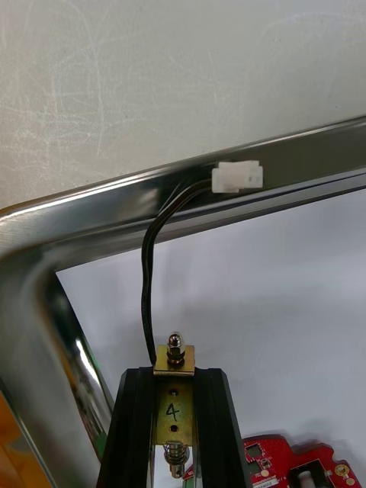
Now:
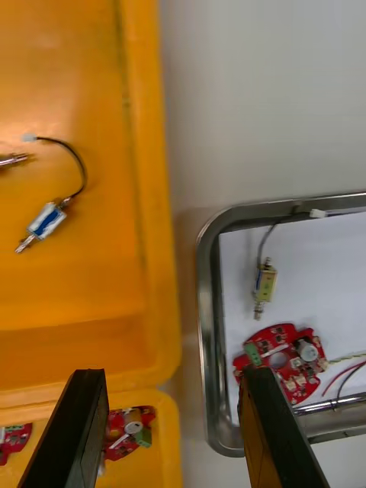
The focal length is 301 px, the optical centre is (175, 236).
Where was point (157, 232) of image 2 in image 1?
out of view
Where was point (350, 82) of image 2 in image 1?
out of view
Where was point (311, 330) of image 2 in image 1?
[327, 449]
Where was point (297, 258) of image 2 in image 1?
[263, 304]
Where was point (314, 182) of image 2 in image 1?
[269, 116]
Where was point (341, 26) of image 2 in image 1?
out of view
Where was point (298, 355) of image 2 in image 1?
out of view
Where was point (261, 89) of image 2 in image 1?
out of view
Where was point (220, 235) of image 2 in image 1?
[62, 276]
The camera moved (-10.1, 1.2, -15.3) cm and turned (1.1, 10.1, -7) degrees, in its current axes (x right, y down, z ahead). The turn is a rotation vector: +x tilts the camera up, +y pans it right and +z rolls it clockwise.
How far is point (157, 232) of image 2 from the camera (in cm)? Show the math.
Match in image 1: out of view, so can't triangulate
Depth by eye ≈ 18.0 cm
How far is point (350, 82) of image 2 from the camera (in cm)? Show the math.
Match in image 1: out of view, so can't triangulate
Depth by eye ≈ 23.6 cm
